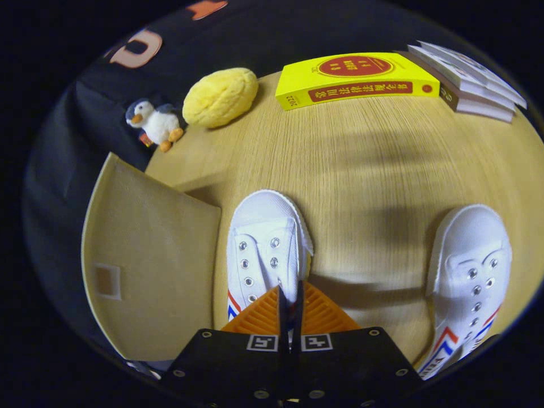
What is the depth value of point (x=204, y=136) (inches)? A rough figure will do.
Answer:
About 16 inches
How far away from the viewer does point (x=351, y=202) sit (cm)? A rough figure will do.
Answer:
About 17 centimetres
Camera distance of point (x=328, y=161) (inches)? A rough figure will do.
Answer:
About 8 inches
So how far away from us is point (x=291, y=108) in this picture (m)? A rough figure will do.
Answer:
About 0.28 metres
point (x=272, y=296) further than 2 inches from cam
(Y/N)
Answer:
Y
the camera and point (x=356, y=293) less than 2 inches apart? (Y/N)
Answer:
N
